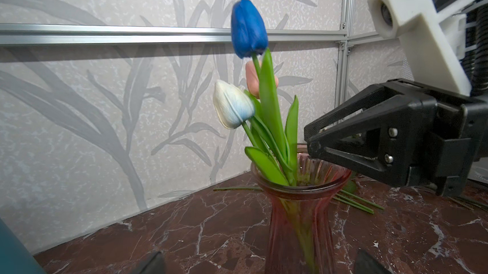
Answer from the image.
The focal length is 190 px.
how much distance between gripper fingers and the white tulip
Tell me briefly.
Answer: The white tulip lies roughly 12.2 centimetres from the fingertips.
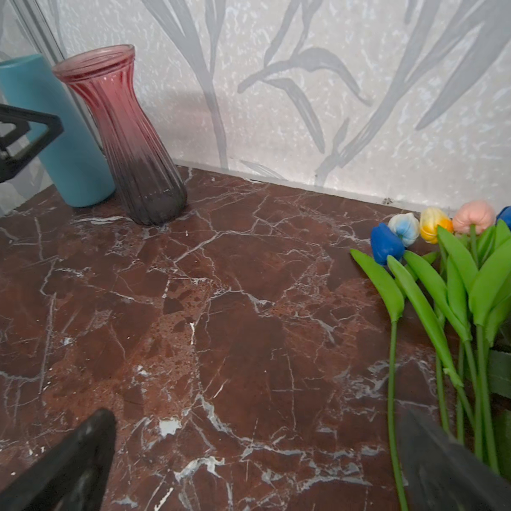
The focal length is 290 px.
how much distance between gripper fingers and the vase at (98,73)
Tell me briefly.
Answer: The vase at (98,73) lies roughly 39.0 centimetres from the fingertips.
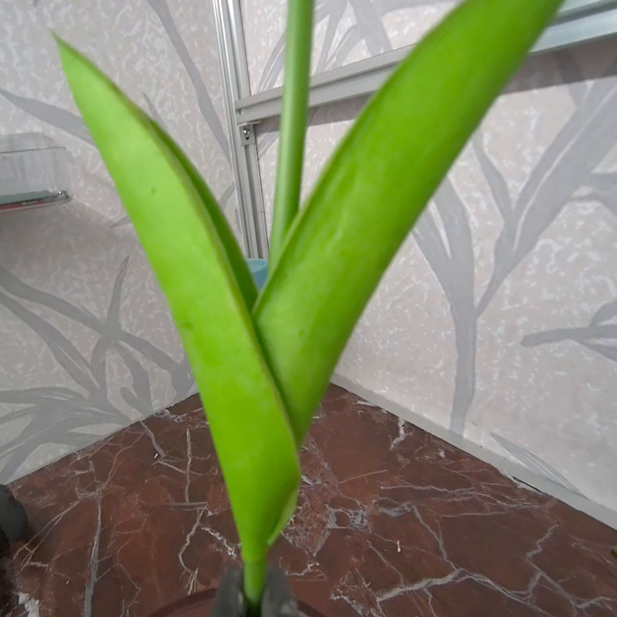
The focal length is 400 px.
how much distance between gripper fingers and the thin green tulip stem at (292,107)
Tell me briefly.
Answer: The thin green tulip stem at (292,107) lies roughly 9.5 centimetres from the fingertips.
